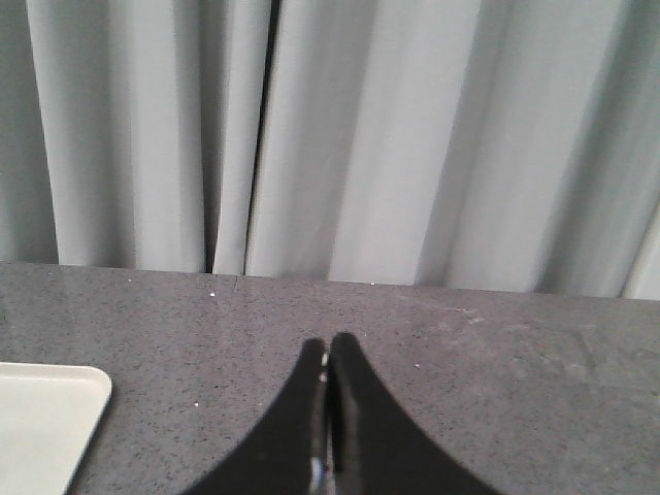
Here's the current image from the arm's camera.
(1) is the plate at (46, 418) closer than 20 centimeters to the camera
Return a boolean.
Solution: false
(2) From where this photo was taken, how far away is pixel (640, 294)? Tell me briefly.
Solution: Measured from the camera, pixel (640, 294) is 72.6 centimeters away.
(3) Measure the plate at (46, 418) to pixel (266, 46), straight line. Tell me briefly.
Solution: The straight-line distance between the plate at (46, 418) and pixel (266, 46) is 42.9 centimeters.
